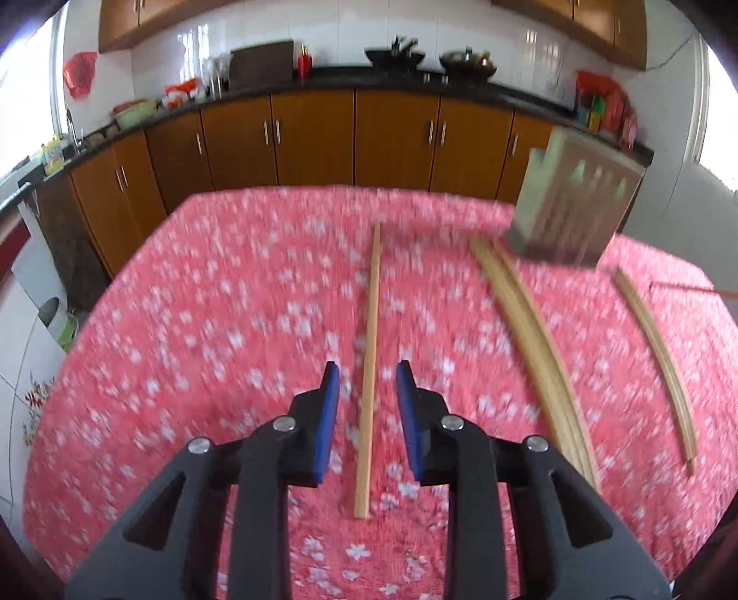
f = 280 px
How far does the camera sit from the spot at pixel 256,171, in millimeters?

1222 millimeters

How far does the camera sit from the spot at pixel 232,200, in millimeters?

334 millimeters

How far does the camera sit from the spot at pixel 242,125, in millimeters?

1039 millimeters

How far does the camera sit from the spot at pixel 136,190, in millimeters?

1019 millimeters

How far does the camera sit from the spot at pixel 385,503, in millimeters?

115 millimeters

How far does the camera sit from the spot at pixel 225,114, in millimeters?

984 millimeters

